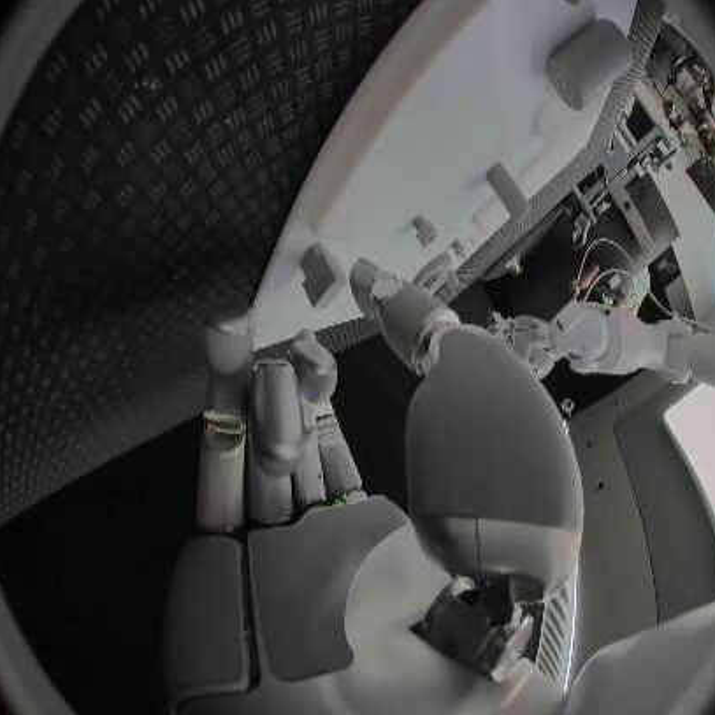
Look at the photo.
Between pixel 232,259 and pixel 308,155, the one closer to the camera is pixel 308,155.
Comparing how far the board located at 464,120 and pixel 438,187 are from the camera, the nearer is the board located at 464,120.
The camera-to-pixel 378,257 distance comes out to 7 inches.
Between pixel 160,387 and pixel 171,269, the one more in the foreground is pixel 171,269.
